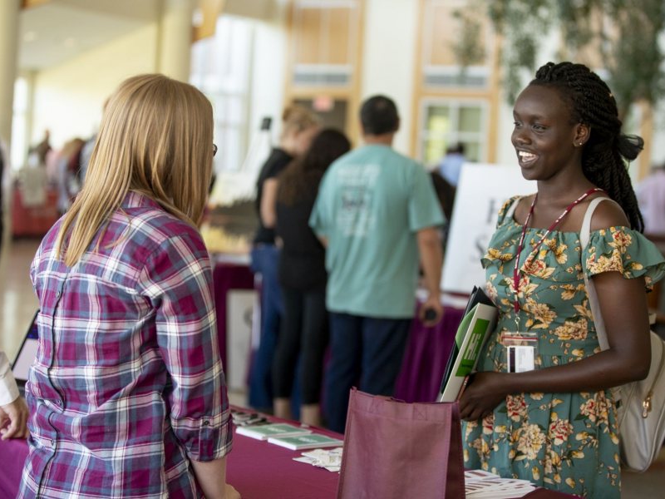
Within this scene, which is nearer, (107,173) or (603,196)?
(107,173)

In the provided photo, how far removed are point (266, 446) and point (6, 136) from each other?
11581 mm

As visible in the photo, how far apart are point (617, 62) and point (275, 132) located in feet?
33.5

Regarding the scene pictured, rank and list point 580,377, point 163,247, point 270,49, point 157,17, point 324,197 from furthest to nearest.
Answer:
point 270,49 > point 157,17 > point 324,197 > point 580,377 > point 163,247

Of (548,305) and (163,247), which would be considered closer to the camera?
(163,247)

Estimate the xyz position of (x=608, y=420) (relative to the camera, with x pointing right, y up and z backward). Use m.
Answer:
(0.54, -0.34, -1.85)

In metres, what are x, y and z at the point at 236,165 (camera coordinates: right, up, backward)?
(-2.25, 1.96, -22.03)

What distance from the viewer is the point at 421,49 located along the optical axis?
64.3 feet

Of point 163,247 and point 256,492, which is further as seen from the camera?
point 256,492

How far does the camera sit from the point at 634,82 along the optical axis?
9613 mm

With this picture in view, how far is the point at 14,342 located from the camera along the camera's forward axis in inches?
259

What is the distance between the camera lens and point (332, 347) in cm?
405

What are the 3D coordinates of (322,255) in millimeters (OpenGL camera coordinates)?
(-44, -29, -4344)

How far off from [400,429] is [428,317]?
2.64m

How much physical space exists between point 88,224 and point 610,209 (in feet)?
3.16

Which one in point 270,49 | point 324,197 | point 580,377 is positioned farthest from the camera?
point 270,49

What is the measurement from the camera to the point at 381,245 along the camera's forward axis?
3878 mm

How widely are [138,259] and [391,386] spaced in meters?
2.60

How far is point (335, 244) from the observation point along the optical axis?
4.02 metres

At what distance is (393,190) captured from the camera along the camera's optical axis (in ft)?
12.6

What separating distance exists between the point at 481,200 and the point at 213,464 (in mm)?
3200

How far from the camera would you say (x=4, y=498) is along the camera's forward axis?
213 cm

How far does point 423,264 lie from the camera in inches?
154
